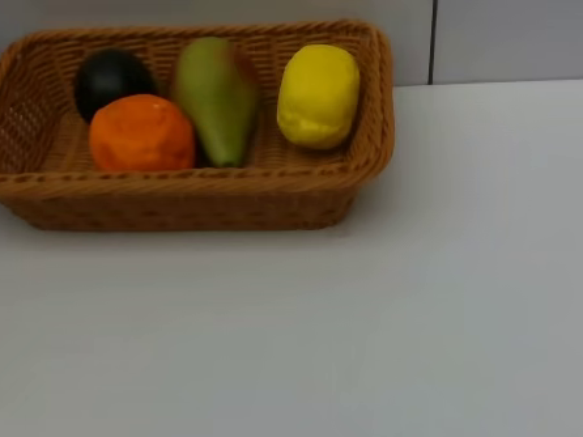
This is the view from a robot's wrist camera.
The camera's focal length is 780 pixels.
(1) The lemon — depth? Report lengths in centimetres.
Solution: Around 55.8 centimeters
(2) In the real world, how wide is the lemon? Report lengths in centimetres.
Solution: Around 5.6 centimeters
